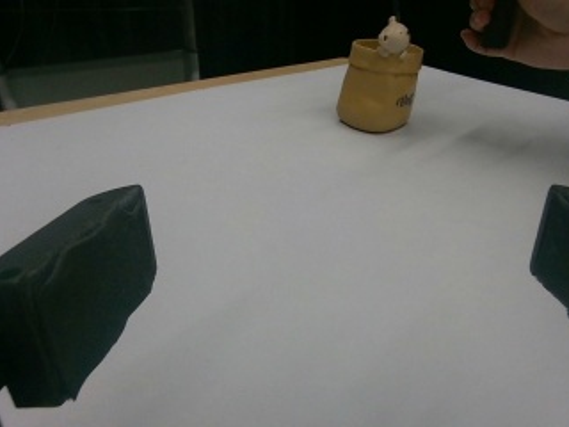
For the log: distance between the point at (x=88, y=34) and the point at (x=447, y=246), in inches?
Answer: approx. 68.3 in
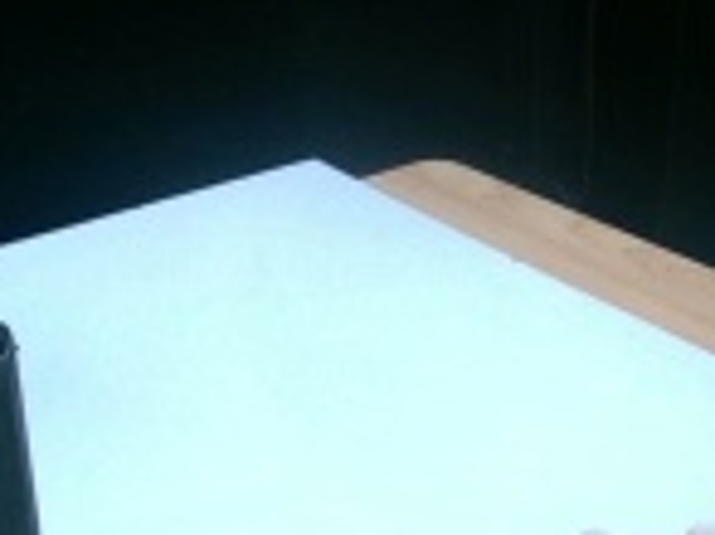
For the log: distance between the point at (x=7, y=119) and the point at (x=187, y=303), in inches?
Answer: approx. 27.2 in
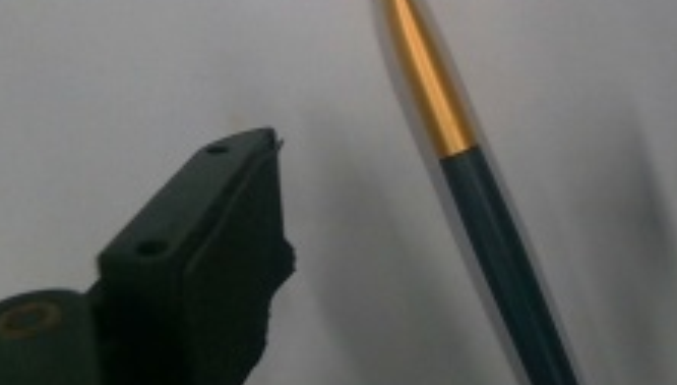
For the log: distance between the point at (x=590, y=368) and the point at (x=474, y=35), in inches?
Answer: approx. 2.4 in
